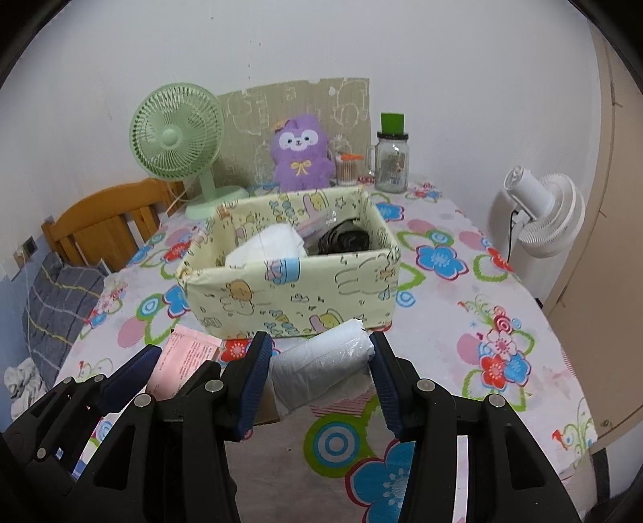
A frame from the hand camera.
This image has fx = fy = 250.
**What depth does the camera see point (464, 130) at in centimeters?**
53.2 centimeters

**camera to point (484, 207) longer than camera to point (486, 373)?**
yes

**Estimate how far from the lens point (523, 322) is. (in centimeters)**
22.3 centimeters

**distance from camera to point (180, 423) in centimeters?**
6.0 centimeters

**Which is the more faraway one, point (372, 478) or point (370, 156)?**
point (370, 156)

